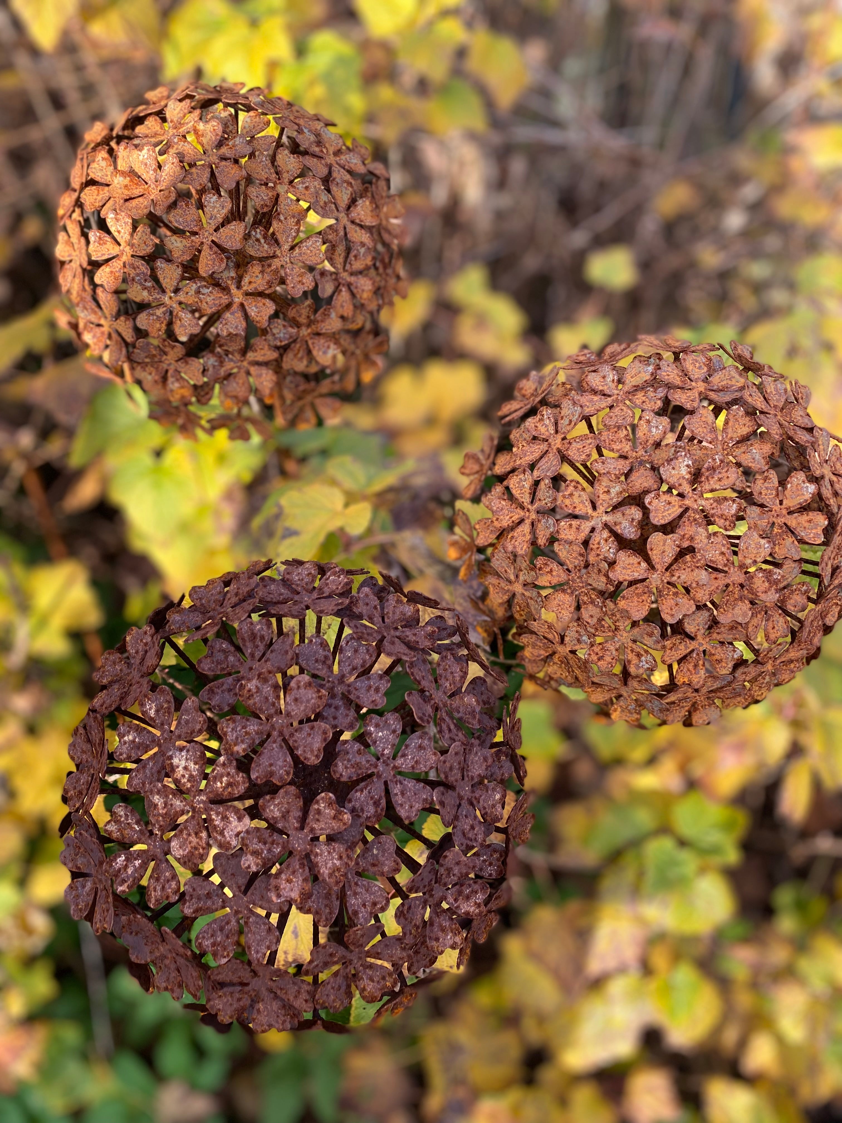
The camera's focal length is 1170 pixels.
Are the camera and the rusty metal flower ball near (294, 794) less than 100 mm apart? nope
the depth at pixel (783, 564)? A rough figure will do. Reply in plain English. In camera coordinates, pixel (783, 564) has a depth of 306 mm.
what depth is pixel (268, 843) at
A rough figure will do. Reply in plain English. The z-distance from the camera to pixel (268, 843) is 285 mm.
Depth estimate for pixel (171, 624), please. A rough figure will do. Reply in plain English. From the lens, pixel (171, 624) is about 308 mm away.
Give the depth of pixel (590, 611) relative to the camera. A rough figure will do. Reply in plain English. The photo places pixel (590, 611) at a depth of 308 mm.
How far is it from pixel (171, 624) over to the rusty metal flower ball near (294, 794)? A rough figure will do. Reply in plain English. The distance separating pixel (171, 624) and the rusty metal flower ball near (294, 794) is roughly 58 mm.
